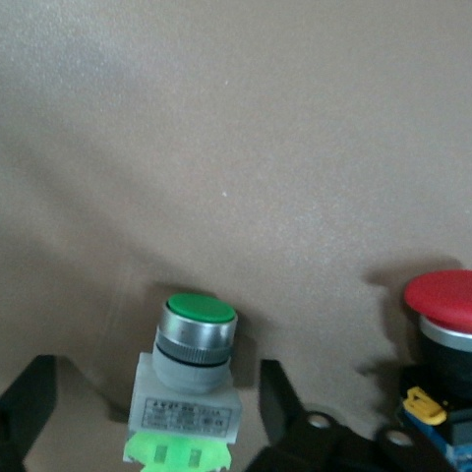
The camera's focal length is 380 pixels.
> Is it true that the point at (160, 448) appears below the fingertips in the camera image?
Yes.
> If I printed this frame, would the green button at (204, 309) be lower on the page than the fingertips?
No.
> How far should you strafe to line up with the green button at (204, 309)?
Roughly 0.7 in right.
